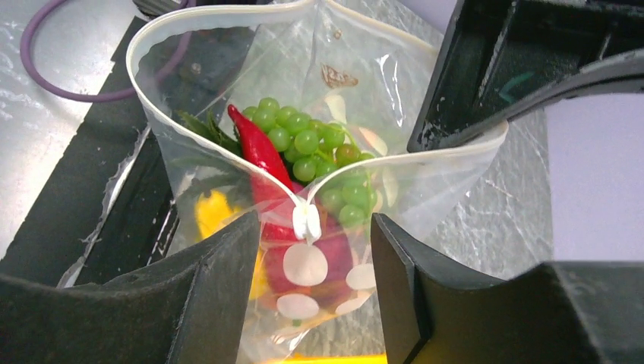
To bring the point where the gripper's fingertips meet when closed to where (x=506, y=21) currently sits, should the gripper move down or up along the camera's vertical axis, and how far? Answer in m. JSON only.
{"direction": "up", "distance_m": 0.091}

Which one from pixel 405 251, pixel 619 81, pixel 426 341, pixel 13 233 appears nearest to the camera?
pixel 426 341

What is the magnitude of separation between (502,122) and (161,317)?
16.2 centimetres

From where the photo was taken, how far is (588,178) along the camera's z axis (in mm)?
682

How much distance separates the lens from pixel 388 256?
10.7 cm

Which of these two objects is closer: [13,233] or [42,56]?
[13,233]

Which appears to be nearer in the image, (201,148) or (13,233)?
(201,148)

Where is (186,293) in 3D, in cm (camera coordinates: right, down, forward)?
(-3.2, 2.5, 7.4)

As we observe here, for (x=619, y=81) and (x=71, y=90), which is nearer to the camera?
(x=619, y=81)

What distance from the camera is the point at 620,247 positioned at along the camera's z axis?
593 millimetres

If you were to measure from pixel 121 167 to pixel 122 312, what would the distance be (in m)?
0.329

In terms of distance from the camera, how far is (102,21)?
1.162ft

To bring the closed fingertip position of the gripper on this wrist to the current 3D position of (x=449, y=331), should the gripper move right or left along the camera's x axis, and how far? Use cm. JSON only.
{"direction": "right", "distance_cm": 2.7}

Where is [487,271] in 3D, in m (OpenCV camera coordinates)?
(0.274, 0.156, 0.565)

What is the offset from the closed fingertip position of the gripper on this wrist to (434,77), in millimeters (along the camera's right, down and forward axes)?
(59, -70, 14)

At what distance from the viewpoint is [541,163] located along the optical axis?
0.745 m

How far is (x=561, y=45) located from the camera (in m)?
0.145

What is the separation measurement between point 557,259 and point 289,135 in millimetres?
685

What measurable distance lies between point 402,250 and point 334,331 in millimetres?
346

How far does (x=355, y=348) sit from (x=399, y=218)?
0.291 metres

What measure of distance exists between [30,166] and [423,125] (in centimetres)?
34.1

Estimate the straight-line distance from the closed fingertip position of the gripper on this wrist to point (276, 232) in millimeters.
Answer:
44

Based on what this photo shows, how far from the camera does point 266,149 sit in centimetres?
23.5

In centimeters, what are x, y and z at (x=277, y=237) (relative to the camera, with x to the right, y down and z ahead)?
(-2.9, 3.3, 18.8)

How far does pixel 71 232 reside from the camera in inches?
11.65

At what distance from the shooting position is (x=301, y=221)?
160 millimetres

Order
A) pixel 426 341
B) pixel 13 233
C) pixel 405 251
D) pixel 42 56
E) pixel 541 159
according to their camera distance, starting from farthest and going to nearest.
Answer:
pixel 541 159 > pixel 42 56 > pixel 13 233 > pixel 405 251 > pixel 426 341
